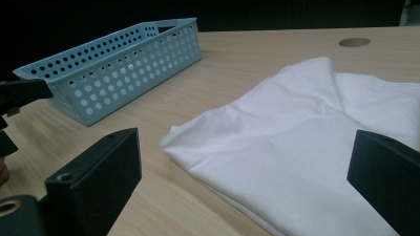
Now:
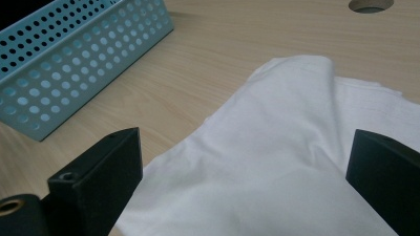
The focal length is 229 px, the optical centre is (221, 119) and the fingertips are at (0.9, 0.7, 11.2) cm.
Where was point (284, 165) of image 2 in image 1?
[302, 116]
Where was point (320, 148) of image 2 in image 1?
[328, 105]
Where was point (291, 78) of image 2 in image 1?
[303, 70]
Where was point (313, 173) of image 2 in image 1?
[324, 118]
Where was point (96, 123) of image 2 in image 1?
[139, 113]
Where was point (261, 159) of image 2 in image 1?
[285, 114]
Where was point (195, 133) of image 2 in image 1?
[233, 103]
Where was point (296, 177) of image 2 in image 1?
[311, 122]
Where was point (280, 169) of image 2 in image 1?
[300, 119]
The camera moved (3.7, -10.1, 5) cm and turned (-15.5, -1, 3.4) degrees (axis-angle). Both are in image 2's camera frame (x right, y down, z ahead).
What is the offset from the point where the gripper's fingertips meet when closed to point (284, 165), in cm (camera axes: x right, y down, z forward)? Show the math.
Same point in image 1: (302, 116)
Lens distortion: small
Without the rotation = (302, 116) rotated by (15.5, 1, -3.4) degrees = (308, 47)
Parallax in y = 47 − 165 = -118 px
Pixels from centre = 47 − 119 = -72 px
Depth = (focal length × move down − pixels from centre × move ahead) / parallax = (229 × (-10.1) − (-72) × 5) / (-118) = (-2312.9 − (-360)) / (-118) = -1952.9 / (-118) = 16.6 cm
Right of the camera = (x − centre x) × depth / focal length = (284 − 221) × 16.6 / 229 = 4.6 cm
Down from the camera = (y − centre y) × depth / focal length = (165 − 119) × 16.6 / 229 = 3.3 cm
From the fingertips = (right, down, depth) − fingertips = (4.6, 3.3, 16.6) − (0.9, 0.7, 11.2) = (3.7, 2.6, 5.4) cm
Between the fingers? no
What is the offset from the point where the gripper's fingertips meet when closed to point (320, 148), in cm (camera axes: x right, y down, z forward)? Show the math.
Same point in image 1: (328, 105)
Lens distortion: small
Without the rotation = (328, 105) rotated by (15.5, 1, -3.4) degrees = (337, 33)
Parallax in y = 33 − 148 = -115 px
Pixels from centre = 33 − 119 = -86 px
Depth = (focal length × move down − pixels from centre × move ahead) / parallax = (229 × (-10.1) − (-86) × 5) / (-115) = (-2312.9 − (-430)) / (-115) = -1882.9 / (-115) = 16.4 cm
Right of the camera = (x − centre x) × depth / focal length = (320 − 221) × 16.4 / 229 = 7.1 cm
Down from the camera = (y − centre y) × depth / focal length = (148 − 119) × 16.4 / 229 = 2.1 cm
From the fingertips = (right, down, depth) − fingertips = (7.1, 2.1, 16.4) − (0.9, 0.7, 11.2) = (6.2, 1.4, 5.2) cm
Between the fingers? no
